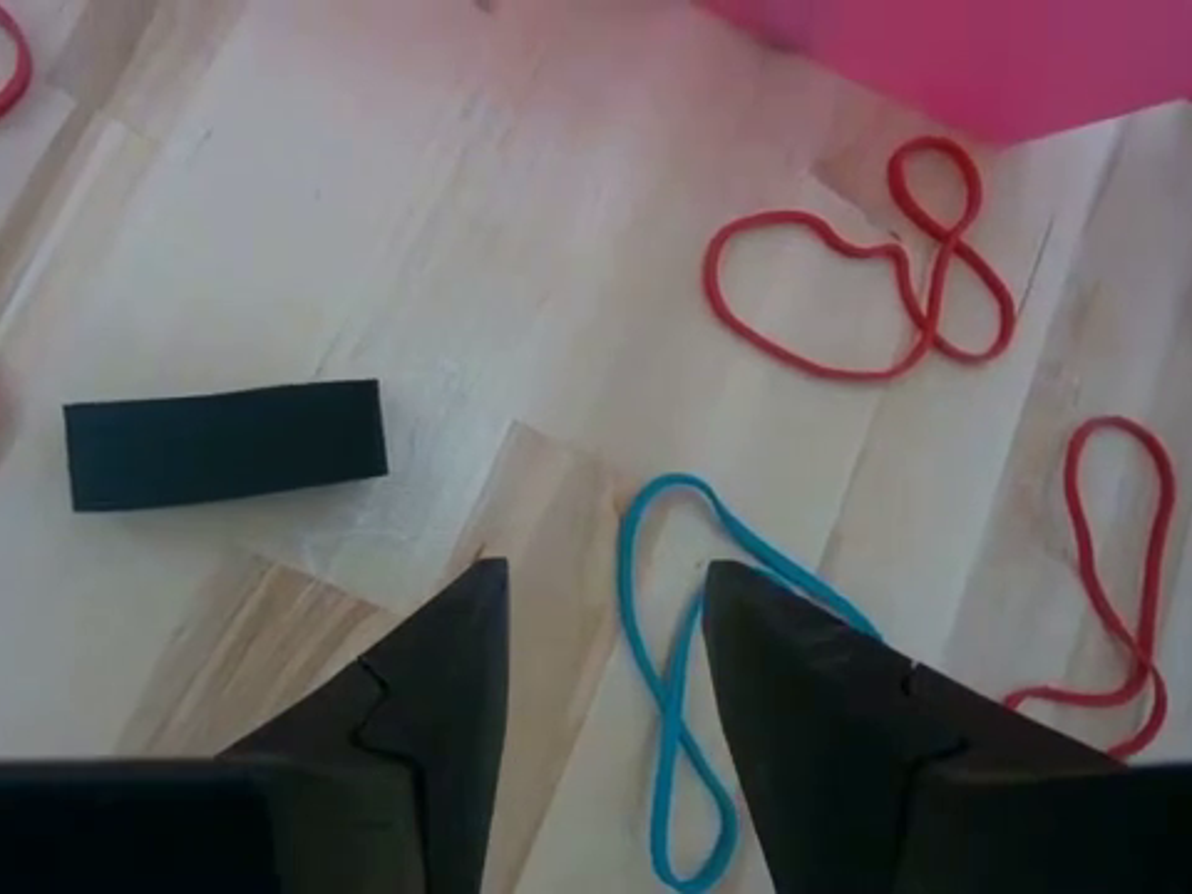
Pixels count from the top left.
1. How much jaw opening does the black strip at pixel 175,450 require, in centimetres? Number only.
1.8
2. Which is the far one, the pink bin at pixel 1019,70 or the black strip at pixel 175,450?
pink bin
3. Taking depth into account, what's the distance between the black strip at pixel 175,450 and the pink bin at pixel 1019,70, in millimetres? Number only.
207
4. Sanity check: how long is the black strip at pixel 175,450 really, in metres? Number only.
0.053
